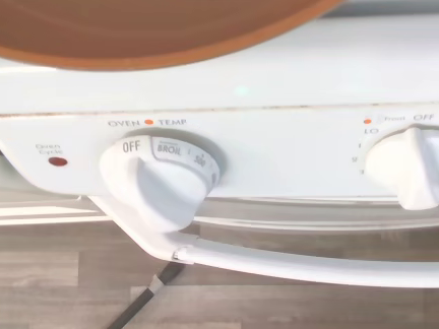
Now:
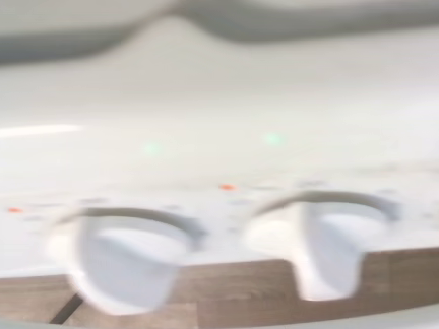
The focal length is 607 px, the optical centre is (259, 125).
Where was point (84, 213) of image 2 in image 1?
[415, 126]
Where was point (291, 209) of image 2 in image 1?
out of view
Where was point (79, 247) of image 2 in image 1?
[416, 146]
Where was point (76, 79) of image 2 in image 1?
out of view
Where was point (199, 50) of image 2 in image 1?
out of view
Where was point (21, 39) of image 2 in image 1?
[408, 2]
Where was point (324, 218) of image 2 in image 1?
out of view
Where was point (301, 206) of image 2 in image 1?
out of view
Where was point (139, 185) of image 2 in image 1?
out of view
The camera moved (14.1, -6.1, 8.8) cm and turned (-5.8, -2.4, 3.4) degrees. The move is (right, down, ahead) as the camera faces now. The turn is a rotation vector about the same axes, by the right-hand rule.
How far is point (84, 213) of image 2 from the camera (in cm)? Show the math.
In image 1: (415, 126)
Lens distortion: small
Without the rotation = (415, 126) rotated by (5.8, 2.4, -3.4) degrees = (441, 54)
Parallax in x = 441 − 84 = 357 px
Pixels from centre = 441 − 259 = 182 px
Depth = (focal length × move right − pixels from centre × move ahead) / parallax = (607 × 14.1 − 182 × 8.8) / 357 = (8558.7 − 1601.6) / 357 = 6957.1 / 357 = 19.5 cm
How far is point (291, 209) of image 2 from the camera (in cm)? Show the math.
In image 1: out of view, so can't triangulate
Depth ≈ 19.0 cm
